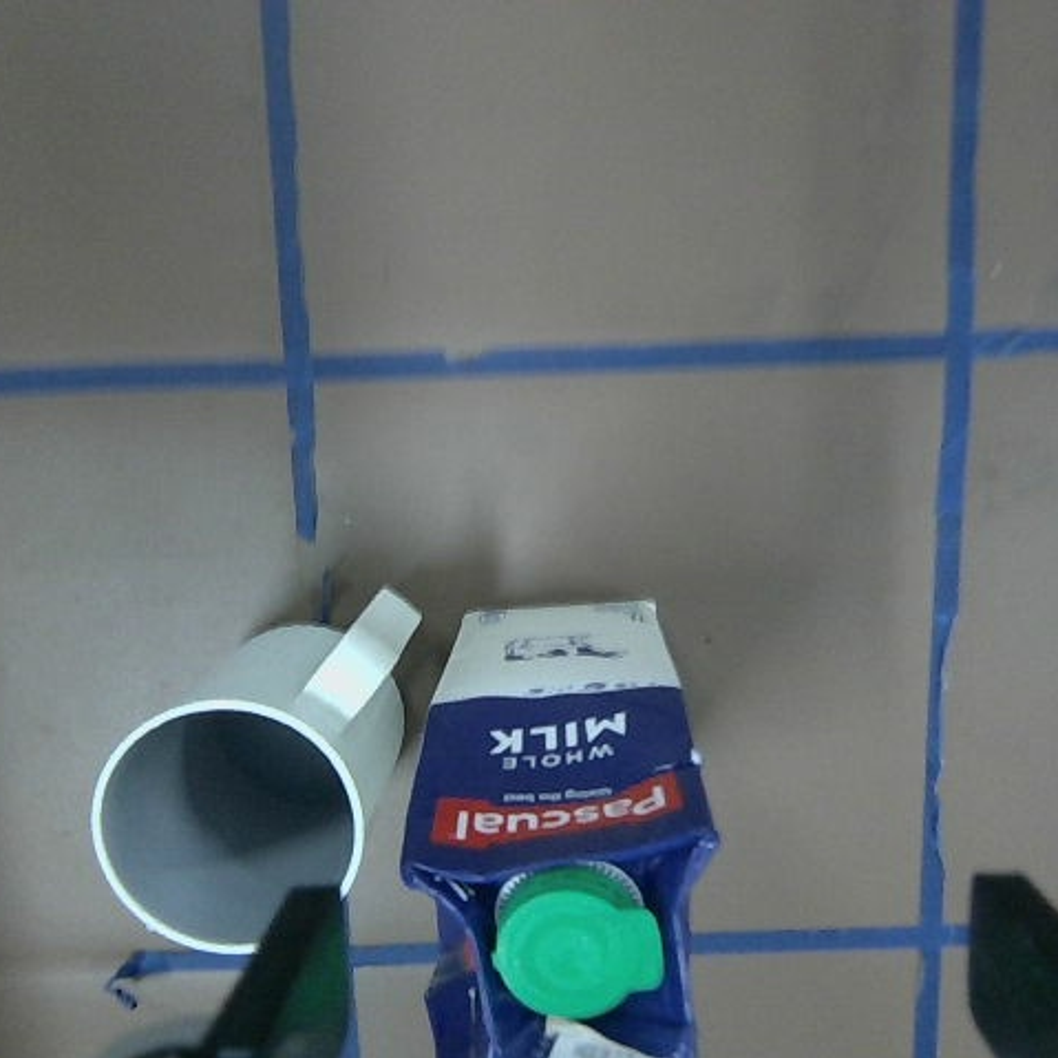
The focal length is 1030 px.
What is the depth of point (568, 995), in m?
0.212
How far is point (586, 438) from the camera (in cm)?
38.4
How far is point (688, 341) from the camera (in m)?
0.377
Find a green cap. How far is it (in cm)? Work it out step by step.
Location: (577, 933)
Opposite edges: (498, 942), (661, 942)
Apparent size = 661 − 498 = 163 px
True size ≈ 3.4 cm
Depth = focal length × true size / apparent size = 1030 × 3.4 / 163 = 21.5 cm
